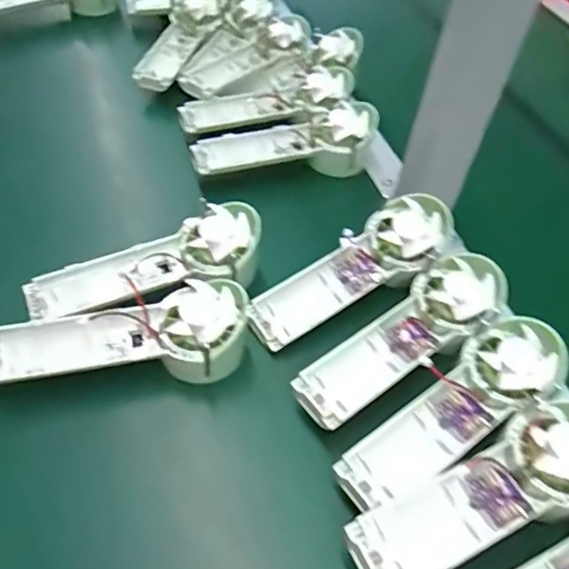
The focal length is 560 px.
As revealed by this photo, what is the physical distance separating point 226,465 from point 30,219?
36.5cm

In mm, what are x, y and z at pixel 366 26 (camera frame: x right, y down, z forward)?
(162, -509, 1096)

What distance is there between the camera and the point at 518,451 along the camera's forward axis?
0.345 meters

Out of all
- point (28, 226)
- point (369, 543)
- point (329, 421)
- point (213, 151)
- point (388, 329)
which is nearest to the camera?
point (369, 543)

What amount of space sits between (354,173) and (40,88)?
1.140ft

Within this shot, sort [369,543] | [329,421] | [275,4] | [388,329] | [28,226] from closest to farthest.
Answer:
[369,543] < [329,421] < [388,329] < [28,226] < [275,4]

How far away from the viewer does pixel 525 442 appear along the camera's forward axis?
0.347 metres

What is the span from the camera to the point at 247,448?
0.394 meters

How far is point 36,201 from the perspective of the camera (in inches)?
23.56

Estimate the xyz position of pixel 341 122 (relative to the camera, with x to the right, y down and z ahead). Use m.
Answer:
(0.054, -0.154, 0.530)

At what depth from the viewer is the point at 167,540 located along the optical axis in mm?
384

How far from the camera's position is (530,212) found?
978 mm

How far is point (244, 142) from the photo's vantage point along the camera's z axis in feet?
1.731

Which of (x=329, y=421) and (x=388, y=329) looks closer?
(x=329, y=421)

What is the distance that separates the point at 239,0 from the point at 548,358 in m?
0.543

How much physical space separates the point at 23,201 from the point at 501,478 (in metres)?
0.524

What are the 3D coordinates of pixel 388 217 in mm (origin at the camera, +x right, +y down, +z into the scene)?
(83, -53, 443)

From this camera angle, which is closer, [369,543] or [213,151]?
[369,543]

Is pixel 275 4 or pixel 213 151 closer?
pixel 213 151

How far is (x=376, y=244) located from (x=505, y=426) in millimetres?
170

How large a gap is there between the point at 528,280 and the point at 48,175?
2.661 ft

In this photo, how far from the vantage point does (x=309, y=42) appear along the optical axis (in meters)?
0.626

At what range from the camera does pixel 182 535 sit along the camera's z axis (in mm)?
383
